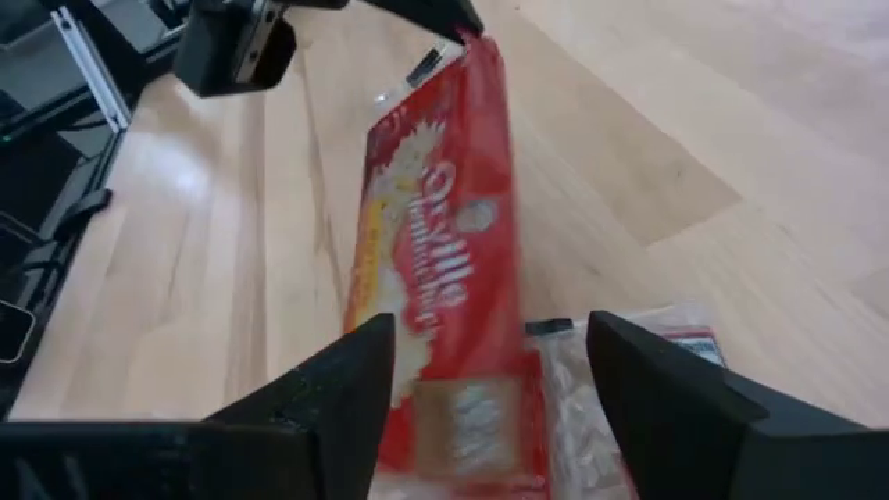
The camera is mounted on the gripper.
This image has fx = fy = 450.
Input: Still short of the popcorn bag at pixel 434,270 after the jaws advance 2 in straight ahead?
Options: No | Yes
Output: No
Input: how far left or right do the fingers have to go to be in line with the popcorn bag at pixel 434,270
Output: 1.5 cm left
